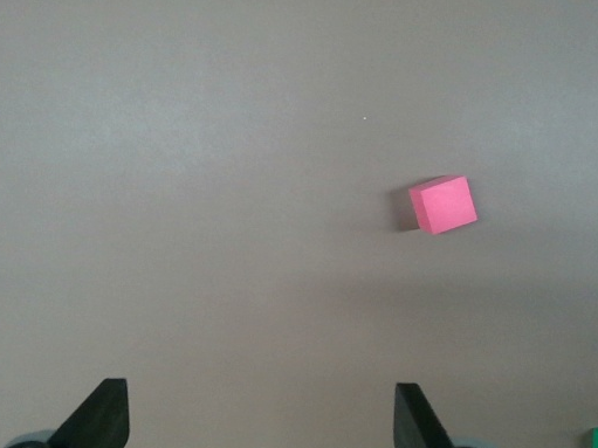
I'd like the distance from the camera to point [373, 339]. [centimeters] 65.8 cm
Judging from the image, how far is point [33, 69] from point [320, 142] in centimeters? 40.2 cm
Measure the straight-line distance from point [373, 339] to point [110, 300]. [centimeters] 38.8 cm
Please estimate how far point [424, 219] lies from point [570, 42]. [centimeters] 30.5 cm
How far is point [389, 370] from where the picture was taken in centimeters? 66.5 cm
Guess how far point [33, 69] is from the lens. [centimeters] 61.1 cm
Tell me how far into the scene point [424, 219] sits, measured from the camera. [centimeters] 59.7 cm
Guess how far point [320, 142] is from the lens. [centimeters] 62.4 cm
